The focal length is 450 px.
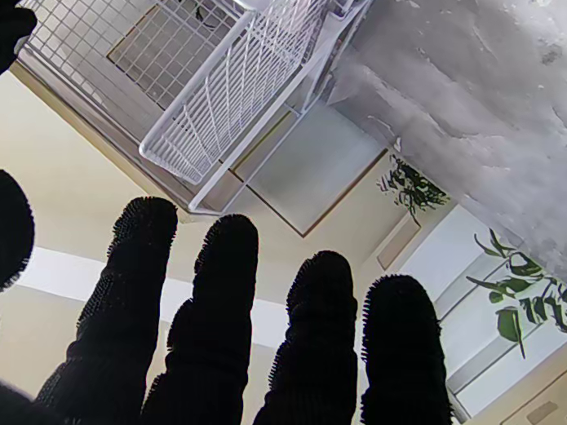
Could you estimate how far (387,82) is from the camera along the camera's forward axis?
390 mm

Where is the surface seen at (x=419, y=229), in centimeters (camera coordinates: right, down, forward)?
(15.2, 2.1, 57.0)

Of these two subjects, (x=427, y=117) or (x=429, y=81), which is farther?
(x=427, y=117)

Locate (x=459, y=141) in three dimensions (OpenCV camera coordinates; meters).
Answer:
(0.134, -0.055, 0.396)

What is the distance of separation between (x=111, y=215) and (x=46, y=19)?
0.279 m

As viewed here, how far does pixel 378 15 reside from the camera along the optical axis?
1.037 feet

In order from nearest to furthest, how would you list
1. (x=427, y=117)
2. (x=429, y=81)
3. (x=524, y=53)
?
(x=524, y=53)
(x=429, y=81)
(x=427, y=117)

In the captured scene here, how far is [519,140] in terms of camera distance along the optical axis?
1.107ft

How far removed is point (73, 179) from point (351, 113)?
0.340 metres

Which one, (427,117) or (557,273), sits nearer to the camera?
(427,117)

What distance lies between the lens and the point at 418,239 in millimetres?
568

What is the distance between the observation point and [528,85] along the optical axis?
282 mm

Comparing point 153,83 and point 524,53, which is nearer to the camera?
point 524,53

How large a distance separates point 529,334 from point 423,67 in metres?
0.379

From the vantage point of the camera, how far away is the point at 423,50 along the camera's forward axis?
12.57 inches

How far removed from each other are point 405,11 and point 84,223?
411mm

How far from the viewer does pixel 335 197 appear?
540 millimetres

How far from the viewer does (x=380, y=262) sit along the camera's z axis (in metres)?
0.550

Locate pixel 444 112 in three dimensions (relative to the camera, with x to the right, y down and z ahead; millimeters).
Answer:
(115, -73, 372)

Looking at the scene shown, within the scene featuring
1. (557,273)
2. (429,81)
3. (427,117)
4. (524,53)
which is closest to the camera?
(524,53)

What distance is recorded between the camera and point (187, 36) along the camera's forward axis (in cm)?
54.3

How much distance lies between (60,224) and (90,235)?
1.69 inches

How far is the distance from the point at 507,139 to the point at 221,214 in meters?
0.292
